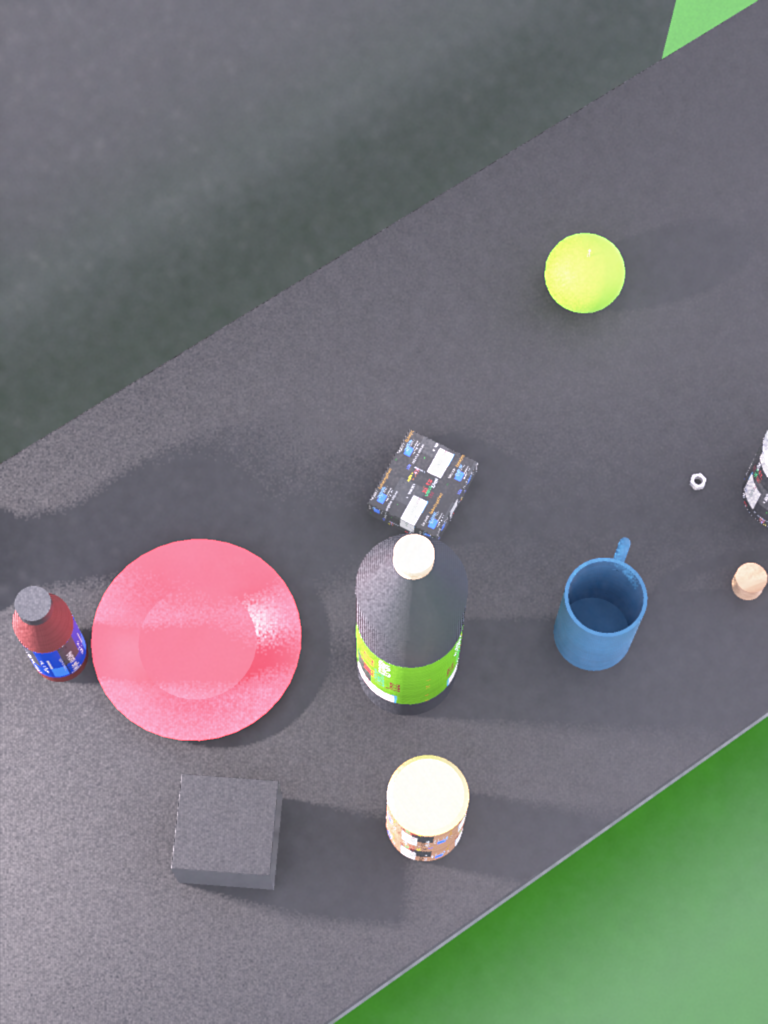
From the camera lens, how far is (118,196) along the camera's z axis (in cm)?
185.8

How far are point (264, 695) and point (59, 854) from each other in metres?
0.223

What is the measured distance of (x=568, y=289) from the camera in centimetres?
180.5

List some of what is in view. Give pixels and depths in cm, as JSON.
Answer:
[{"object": "box", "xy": [227, 831], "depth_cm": 161.1}, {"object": "plate", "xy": [196, 639], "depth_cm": 173.6}]

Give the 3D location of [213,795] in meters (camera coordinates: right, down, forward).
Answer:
(-0.142, 0.237, 1.622)

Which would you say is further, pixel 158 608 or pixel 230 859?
pixel 158 608

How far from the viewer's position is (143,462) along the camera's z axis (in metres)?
1.800

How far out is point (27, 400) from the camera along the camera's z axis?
2092 millimetres

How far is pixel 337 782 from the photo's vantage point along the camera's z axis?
66.77 inches

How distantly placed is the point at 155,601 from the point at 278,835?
24.1 cm

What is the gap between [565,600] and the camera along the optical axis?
1644mm

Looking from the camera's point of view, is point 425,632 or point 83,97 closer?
point 425,632

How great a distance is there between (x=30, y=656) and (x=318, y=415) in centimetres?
35.6

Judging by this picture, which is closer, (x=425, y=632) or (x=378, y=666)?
(x=425, y=632)

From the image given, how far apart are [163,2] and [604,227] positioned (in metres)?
0.495

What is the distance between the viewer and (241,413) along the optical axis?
181.7 centimetres

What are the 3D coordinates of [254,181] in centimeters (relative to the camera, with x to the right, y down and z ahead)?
(-13.3, -34.0, 199.7)

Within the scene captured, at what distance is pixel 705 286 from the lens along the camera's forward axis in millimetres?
1866
